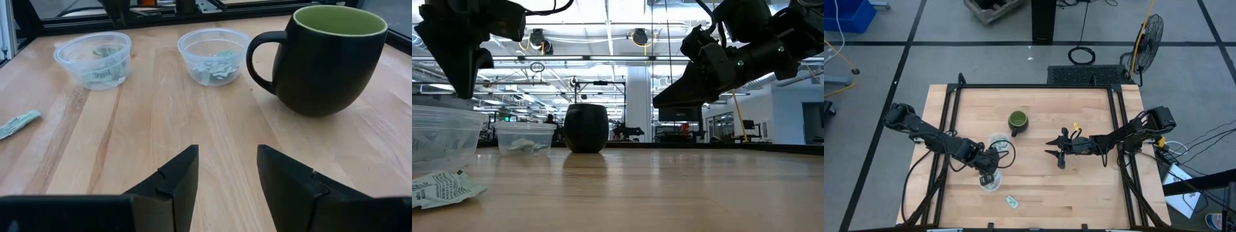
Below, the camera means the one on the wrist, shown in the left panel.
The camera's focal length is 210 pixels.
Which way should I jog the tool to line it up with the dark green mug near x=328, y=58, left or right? Right!
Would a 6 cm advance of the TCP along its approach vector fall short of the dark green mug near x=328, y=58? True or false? True.
